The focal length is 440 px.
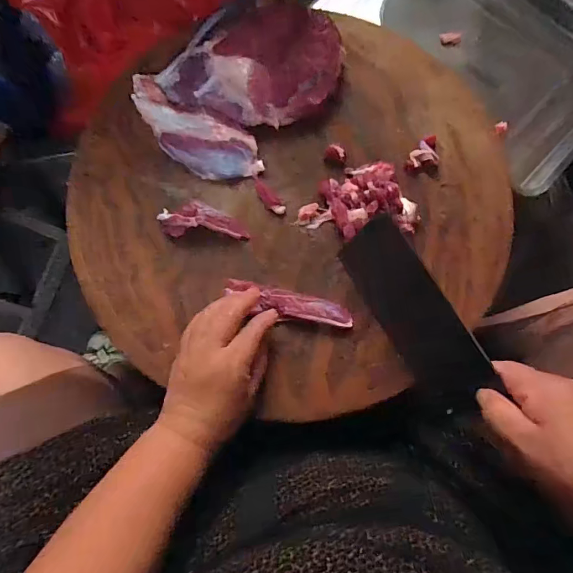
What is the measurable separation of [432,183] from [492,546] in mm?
352

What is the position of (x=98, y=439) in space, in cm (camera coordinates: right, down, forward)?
(-15.7, 12.8, 36.7)

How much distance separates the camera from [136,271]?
1.477 ft

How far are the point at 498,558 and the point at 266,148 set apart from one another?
1.470 feet

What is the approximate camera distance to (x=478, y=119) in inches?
19.13

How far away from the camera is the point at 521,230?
0.97 meters

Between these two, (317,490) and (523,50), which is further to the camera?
(523,50)

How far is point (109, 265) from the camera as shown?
0.45 meters

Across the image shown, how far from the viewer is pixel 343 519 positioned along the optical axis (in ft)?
1.10

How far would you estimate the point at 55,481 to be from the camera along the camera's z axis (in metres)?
0.34

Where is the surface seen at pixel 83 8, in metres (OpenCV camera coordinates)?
(-0.331, -0.454, 0.717)

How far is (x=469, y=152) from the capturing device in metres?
0.48

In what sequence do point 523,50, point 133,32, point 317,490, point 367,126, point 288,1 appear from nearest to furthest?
point 317,490 < point 288,1 < point 367,126 < point 523,50 < point 133,32

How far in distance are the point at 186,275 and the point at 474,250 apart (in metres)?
0.30

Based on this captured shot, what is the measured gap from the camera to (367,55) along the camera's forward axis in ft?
1.66

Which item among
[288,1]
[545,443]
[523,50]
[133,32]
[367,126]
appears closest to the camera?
[545,443]

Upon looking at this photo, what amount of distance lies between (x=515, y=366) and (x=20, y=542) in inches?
15.41

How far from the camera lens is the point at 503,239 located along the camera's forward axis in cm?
45.3

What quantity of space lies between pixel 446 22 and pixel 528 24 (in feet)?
0.41

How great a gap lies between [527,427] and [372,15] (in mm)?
662

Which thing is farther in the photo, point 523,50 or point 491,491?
point 523,50

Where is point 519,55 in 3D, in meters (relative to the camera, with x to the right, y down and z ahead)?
(0.367, -0.365, 0.679)
